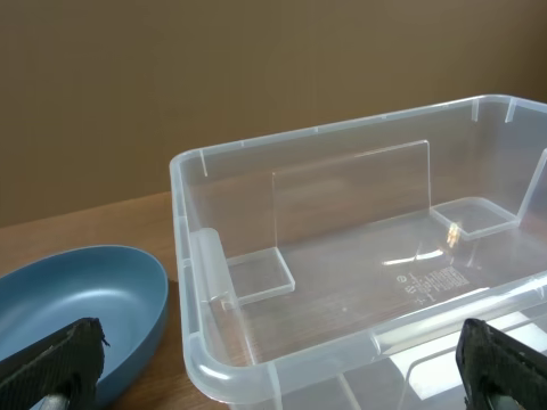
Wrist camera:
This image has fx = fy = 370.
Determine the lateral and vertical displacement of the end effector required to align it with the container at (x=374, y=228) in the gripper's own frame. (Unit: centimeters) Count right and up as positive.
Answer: [11.1, -15.1]
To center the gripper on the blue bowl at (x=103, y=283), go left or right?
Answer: left
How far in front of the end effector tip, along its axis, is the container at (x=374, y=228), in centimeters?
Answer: 32.2
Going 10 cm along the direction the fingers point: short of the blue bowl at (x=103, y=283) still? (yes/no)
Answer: Yes
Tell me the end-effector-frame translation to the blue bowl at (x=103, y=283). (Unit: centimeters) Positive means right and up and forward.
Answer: [-19.0, -17.2, 24.2]
